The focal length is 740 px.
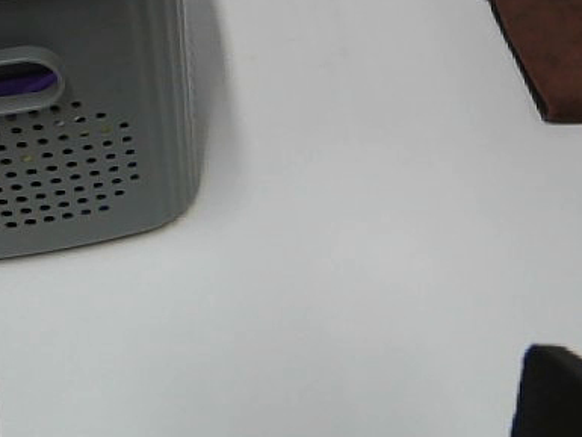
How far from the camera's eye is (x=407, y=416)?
0.373 meters

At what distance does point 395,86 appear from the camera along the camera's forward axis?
0.521 metres

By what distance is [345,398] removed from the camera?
0.378m

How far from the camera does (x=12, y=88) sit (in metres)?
0.336

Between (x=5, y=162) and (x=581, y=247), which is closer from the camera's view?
(x=5, y=162)

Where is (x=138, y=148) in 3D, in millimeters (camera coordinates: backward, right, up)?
(-373, -77, 35)

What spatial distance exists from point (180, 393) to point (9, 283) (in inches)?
4.79

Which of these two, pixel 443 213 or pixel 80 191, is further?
pixel 443 213

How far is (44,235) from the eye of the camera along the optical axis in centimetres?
40.9

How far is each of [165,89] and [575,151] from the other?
276 mm

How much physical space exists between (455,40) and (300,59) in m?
0.116

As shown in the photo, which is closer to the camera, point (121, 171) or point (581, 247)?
point (121, 171)

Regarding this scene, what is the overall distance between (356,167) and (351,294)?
95 millimetres

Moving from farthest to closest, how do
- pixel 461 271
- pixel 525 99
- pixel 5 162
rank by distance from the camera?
1. pixel 525 99
2. pixel 461 271
3. pixel 5 162

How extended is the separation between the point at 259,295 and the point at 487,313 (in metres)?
0.123

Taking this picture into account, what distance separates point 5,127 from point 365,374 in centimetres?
21.4

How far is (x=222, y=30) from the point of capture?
0.556 meters

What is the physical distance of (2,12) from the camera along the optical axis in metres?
0.289

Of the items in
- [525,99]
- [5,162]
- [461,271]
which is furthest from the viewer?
[525,99]

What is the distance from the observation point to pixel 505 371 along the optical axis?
389mm

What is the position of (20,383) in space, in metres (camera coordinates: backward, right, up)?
(-0.379, -0.138, -0.084)

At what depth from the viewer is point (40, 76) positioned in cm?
33.1

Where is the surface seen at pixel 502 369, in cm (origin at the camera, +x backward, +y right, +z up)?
(-39.0, 10.7, -7.7)
